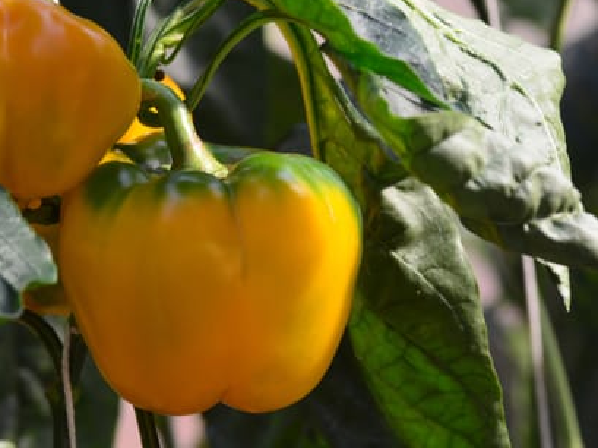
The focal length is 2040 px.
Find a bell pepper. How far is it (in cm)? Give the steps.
Pixel: (211, 277)
Edge pixels: (65, 283), (357, 268)
Size in the image = √((357 − 65)² + (283 − 268)²) = 292 px
True size ≈ 8.2 cm
Distance from the camera = focal length × true size / size in the image = 2040 × 8.2 / 292 = 57.3 cm
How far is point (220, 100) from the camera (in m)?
0.829
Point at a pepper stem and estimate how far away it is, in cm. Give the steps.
Pixel: (180, 131)
Edge pixels: (146, 79), (217, 176)
Size in the image = √((217 − 146)² + (176 − 79)²) = 120 px
True size ≈ 3.5 cm
Distance from the camera = focal length × true size / size in the image = 2040 × 3.5 / 120 = 59.5 cm
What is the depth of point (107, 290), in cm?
56.7
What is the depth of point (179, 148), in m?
0.597
